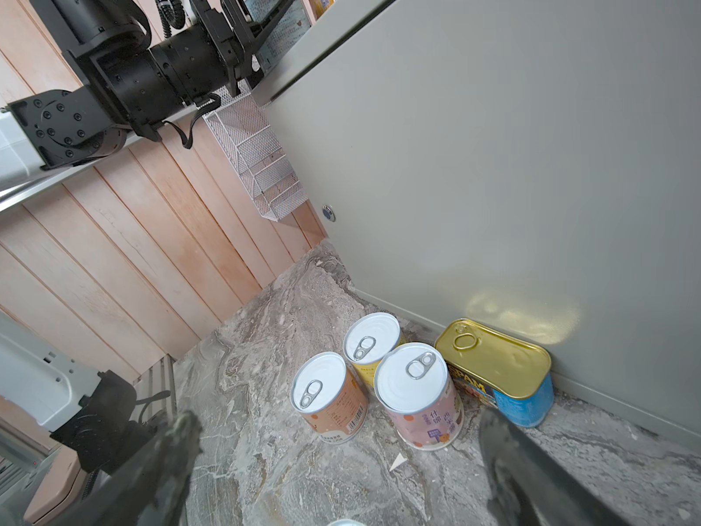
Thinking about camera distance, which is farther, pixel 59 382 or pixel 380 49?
pixel 59 382

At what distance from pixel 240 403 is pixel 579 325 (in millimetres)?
451

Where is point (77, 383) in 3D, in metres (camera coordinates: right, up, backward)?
(-0.341, -0.141, -0.352)

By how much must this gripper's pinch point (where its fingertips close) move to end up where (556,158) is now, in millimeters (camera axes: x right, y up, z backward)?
(122, 104, -76)

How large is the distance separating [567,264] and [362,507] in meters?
0.265

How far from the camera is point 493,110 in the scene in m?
0.179

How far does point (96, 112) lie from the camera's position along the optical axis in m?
0.263

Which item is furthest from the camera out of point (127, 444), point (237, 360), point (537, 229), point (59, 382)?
point (237, 360)

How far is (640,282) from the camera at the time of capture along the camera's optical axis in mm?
180

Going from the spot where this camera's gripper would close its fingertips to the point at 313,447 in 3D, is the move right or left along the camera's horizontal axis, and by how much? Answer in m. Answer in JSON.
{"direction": "left", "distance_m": 0.040}

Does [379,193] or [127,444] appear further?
[127,444]

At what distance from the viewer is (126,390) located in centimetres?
40.3

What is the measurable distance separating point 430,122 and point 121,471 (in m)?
0.234

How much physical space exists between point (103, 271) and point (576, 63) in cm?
82.4

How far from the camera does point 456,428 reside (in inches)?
11.45

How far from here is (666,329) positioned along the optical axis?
0.610ft

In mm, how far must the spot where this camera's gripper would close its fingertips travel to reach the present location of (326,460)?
284

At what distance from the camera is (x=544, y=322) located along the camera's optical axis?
0.253m

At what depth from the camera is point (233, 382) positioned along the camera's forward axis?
1.683ft

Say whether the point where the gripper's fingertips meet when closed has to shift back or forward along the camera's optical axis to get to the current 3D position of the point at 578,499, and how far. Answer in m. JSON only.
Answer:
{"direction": "back", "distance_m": 0.032}

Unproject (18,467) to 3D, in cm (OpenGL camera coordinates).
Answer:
(-70.1, -40.6, -59.0)

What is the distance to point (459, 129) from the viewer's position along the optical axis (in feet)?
0.664

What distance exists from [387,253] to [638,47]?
0.270m

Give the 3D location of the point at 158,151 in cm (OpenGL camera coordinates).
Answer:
(-43.9, 23.9, -64.7)

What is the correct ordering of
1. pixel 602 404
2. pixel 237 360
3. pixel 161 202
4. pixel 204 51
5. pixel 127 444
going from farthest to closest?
1. pixel 161 202
2. pixel 237 360
3. pixel 127 444
4. pixel 204 51
5. pixel 602 404

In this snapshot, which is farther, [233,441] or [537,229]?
[233,441]

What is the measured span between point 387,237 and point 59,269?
696 mm
